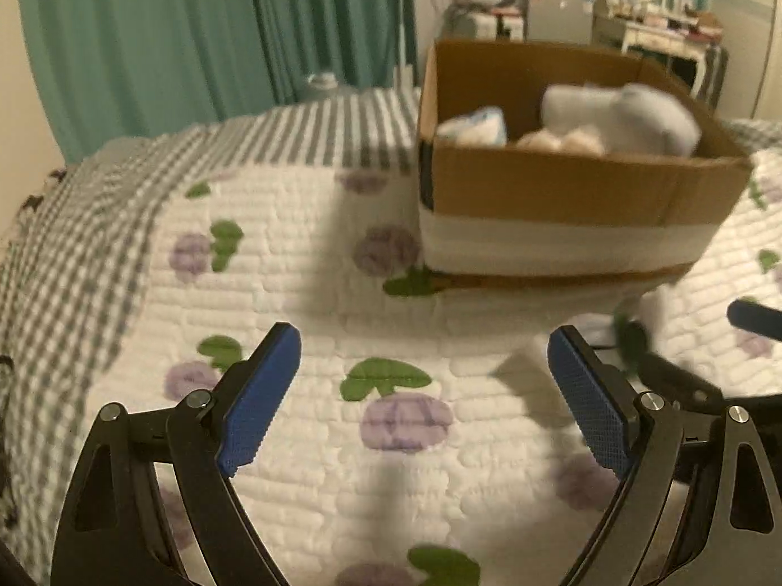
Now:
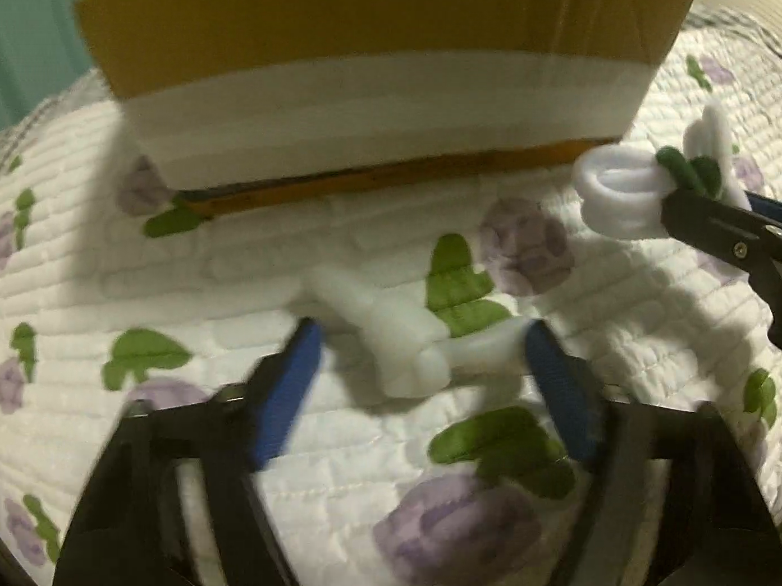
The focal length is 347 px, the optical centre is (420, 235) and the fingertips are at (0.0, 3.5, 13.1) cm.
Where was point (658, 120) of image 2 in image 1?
[722, 241]
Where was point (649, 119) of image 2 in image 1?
[716, 241]
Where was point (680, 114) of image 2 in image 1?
[738, 234]
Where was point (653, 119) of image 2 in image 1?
[719, 241]
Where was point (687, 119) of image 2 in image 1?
[743, 238]
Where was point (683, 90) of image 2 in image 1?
[744, 211]
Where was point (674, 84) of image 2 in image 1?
[737, 206]
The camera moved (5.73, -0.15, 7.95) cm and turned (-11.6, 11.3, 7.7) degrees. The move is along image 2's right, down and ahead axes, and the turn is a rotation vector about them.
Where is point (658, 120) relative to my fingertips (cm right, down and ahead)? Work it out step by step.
In image 1: (722, 241)
Lens distortion: too large to triangulate
Depth ~ 16.8 cm
Right of the camera ~ 14.6 cm
Down from the camera ~ -7.1 cm
Offset = (right, down, depth) - fingertips = (14.6, -7.1, 16.8) - (0.0, 3.5, 13.1) = (14.6, -10.6, 3.7) cm
Between the fingers? no
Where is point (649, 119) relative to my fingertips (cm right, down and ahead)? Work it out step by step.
In image 1: (716, 241)
Lens distortion: too large to triangulate
Depth ~ 16.7 cm
Right of the camera ~ 13.8 cm
Down from the camera ~ -7.0 cm
Offset = (right, down, depth) - fingertips = (13.8, -7.0, 16.7) - (0.0, 3.5, 13.1) = (13.8, -10.5, 3.6) cm
Between the fingers? no
